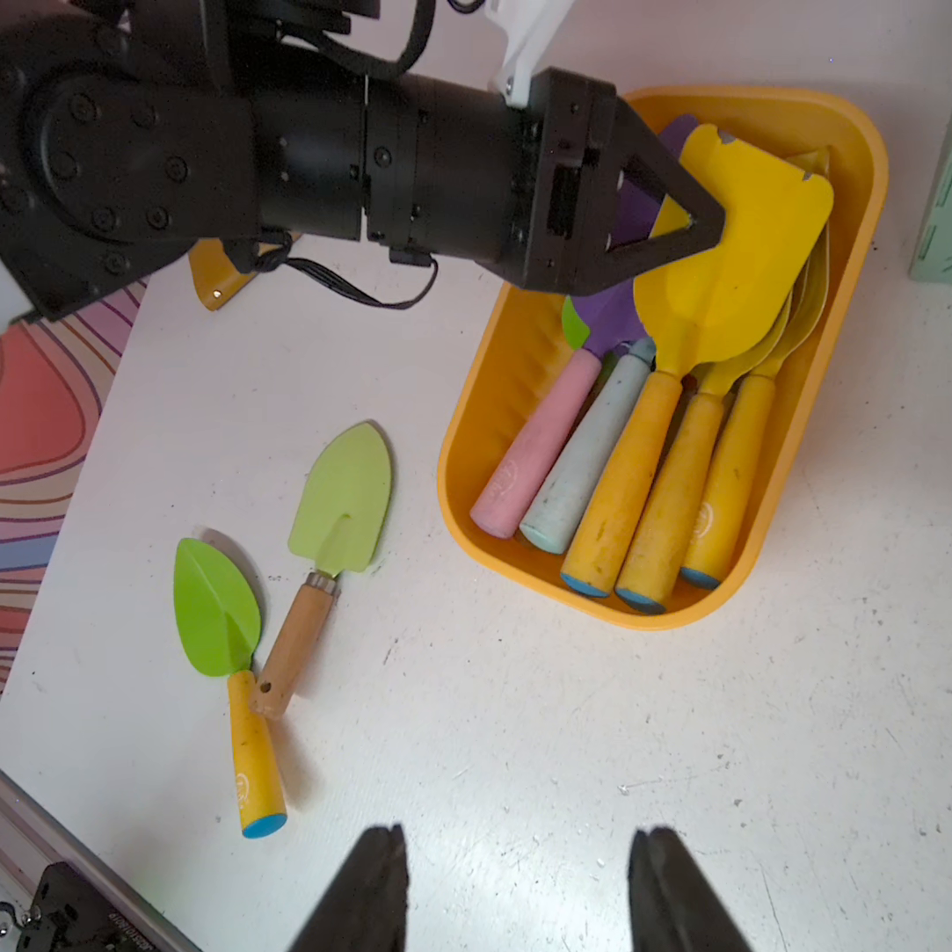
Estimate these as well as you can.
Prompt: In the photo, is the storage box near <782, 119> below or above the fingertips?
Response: above

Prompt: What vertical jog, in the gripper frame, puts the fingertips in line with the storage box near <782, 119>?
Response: up: 12.5 cm

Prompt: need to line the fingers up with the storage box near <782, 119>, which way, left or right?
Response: right

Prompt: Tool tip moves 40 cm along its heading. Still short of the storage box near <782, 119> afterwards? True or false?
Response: false

